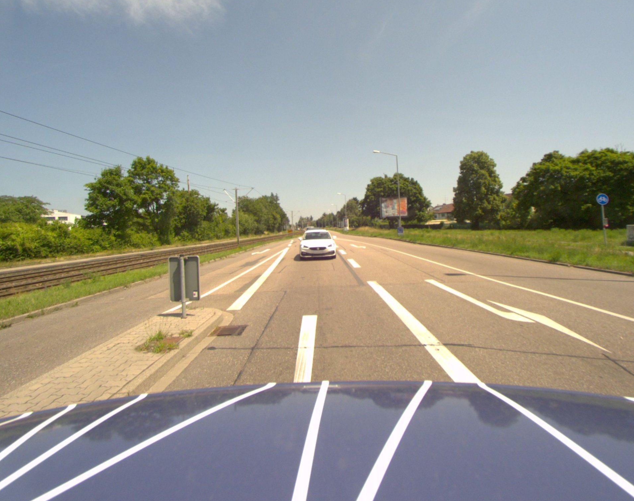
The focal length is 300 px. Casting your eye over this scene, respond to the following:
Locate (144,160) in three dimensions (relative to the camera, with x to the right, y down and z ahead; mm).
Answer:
(-21721, -11440, 38273)

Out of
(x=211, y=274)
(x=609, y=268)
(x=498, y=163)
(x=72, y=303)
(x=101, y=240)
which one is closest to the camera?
(x=72, y=303)

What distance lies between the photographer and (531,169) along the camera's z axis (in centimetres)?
3900

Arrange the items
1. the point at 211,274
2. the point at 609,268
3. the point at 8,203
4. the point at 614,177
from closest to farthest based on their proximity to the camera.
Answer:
1. the point at 609,268
2. the point at 211,274
3. the point at 614,177
4. the point at 8,203

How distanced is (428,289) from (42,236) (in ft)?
96.8

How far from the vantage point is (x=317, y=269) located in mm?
12014

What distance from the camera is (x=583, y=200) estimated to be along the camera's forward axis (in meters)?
34.3

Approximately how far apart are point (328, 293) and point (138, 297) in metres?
5.49

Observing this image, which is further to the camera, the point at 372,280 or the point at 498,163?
the point at 498,163

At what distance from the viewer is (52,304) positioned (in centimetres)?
789

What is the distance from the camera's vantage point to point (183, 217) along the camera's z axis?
46424 millimetres

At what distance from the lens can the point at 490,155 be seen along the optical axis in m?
52.7

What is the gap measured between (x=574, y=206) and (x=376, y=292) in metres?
40.4

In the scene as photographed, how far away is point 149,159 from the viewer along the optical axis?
38013 millimetres

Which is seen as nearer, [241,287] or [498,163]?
[241,287]

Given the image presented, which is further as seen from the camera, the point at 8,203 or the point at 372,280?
the point at 8,203

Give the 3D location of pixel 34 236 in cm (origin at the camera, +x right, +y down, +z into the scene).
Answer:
(-2134, -112, 2364)

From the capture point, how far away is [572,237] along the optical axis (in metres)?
22.6

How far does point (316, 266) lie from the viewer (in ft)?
42.4

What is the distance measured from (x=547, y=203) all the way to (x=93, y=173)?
50884mm

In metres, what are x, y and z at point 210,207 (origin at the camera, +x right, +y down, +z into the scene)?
(-19.09, -7.79, 54.79)

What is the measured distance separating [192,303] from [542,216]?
59728mm

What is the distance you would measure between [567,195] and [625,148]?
57.2ft
